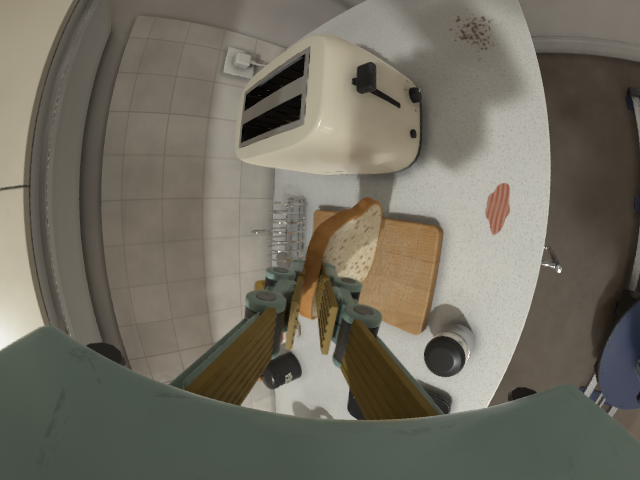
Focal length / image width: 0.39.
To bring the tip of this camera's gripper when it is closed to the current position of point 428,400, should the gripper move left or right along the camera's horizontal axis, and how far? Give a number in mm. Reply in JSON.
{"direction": "right", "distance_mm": 40}

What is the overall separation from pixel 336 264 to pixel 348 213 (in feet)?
0.170

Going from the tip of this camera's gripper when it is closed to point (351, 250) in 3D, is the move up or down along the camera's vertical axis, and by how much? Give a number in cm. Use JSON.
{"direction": "up", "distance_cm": 2.8}

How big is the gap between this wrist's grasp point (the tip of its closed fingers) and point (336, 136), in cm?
15.5

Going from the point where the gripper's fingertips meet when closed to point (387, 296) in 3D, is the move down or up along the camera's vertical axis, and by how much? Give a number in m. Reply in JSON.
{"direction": "down", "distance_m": 0.052}

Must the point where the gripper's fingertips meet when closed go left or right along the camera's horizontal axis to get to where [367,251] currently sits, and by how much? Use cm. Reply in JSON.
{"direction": "right", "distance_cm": 6.0}

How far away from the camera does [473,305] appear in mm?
289

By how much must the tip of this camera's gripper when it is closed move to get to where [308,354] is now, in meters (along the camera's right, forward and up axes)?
(-0.023, 0.403, -0.261)

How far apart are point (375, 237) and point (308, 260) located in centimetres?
10.8

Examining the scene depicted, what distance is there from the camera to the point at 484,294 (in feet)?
0.909

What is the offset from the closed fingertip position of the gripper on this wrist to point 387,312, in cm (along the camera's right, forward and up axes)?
(11.7, 18.4, -8.0)

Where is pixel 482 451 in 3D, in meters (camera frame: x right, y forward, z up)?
(0.022, 0.019, -0.028)

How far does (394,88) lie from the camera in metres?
0.268

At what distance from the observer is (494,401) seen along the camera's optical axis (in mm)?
909

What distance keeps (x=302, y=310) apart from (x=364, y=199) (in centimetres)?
12.2

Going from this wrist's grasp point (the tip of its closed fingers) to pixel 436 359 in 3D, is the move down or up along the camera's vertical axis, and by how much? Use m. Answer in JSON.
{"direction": "down", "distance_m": 0.118}

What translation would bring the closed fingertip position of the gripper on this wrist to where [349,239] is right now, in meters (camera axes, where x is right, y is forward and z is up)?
(0.035, 0.038, 0.039)

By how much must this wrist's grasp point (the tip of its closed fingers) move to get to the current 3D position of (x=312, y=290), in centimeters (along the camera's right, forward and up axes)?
(0.1, 1.0, -0.5)

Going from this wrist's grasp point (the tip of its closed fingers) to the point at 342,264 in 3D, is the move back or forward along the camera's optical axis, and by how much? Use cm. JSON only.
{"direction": "forward", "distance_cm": 5.0}

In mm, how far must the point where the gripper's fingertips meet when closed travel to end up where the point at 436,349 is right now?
203
